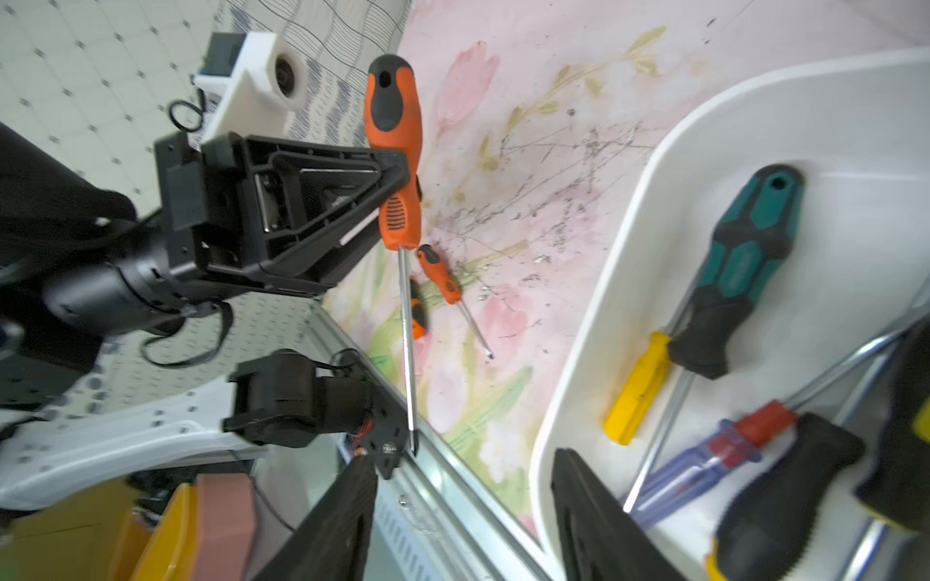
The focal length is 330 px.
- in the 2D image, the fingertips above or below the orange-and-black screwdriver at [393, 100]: Below.
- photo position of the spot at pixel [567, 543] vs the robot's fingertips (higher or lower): Lower.
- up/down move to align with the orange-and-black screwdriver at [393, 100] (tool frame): Up by 3.6 in.
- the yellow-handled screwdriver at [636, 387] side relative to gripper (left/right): Right.
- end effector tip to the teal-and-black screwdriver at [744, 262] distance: 6.6 in.
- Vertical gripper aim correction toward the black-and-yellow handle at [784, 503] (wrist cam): Down.
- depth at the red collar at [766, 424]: 6.1 in.
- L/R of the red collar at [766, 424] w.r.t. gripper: Right.
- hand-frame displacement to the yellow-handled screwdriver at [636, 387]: Right by 4.2 in / down by 2.1 in / forward by 3.5 in.
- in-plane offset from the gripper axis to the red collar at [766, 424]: Right by 5.7 in / down by 1.5 in.
